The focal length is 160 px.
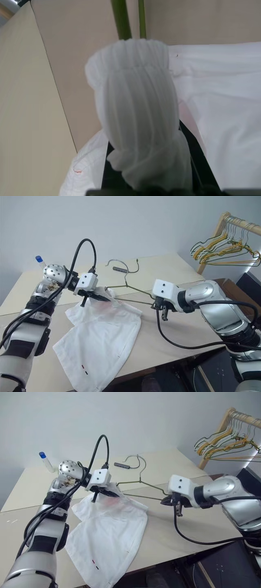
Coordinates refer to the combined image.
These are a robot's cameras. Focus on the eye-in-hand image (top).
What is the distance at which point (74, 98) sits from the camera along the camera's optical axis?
1.070 ft

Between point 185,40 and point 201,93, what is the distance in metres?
0.086

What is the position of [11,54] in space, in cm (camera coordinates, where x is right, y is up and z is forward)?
(-36.5, 13.4, 49.2)

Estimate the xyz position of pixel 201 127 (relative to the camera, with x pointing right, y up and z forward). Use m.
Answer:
(0.092, -0.038, 0.205)

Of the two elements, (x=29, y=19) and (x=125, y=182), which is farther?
(x=29, y=19)

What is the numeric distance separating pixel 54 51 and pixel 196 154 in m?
0.423

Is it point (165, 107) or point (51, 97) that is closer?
point (165, 107)

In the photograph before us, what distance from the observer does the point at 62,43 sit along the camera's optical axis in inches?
15.85

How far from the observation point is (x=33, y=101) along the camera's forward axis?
380 millimetres

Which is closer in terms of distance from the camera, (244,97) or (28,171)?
(244,97)

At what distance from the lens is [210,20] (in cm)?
24.2

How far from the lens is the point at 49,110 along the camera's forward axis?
0.347m

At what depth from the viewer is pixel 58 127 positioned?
321 mm

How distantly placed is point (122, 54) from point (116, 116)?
0.099ft

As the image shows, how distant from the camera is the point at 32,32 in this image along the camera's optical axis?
47.9 cm

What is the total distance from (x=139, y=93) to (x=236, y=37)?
0.227 metres

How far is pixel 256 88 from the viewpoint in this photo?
0.649 ft
